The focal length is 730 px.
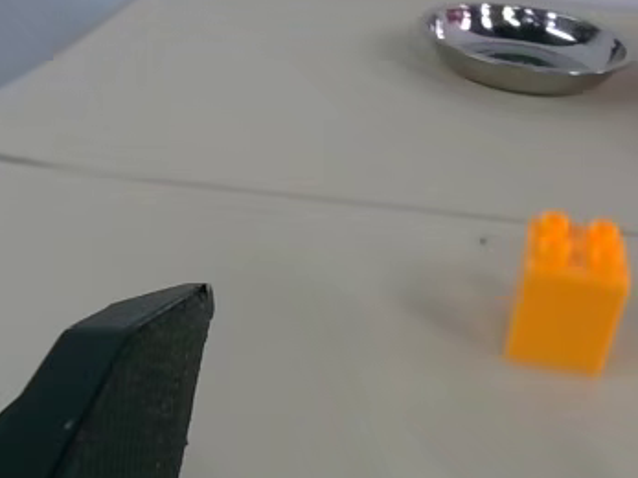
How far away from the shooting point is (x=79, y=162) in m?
0.324

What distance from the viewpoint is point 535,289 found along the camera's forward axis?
0.704 ft

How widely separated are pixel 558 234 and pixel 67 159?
213 millimetres

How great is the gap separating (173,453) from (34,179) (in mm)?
248

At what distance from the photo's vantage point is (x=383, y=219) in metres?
0.292

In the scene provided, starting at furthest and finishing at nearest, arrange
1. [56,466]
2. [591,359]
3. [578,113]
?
[578,113] > [591,359] > [56,466]

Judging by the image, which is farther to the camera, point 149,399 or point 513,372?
point 513,372

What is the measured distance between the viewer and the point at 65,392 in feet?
0.229

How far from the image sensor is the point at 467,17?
0.522 meters

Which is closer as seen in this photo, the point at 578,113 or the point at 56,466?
the point at 56,466

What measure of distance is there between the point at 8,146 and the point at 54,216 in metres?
0.068

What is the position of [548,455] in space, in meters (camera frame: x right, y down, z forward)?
(0.063, 0.059, 0.191)

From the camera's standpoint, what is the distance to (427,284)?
0.255m

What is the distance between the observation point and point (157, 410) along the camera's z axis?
0.270 ft

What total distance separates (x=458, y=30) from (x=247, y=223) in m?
0.296

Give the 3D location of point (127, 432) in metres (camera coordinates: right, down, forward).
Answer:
(-0.019, 0.019, 0.074)

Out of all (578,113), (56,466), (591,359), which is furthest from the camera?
(578,113)

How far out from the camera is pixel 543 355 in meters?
0.222

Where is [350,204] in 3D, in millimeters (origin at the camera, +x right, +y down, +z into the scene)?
(13, -14, 301)

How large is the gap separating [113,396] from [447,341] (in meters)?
0.171

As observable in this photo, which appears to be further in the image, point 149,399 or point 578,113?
point 578,113

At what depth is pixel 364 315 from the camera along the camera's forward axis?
0.239 metres

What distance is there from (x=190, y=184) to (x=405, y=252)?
9.9cm
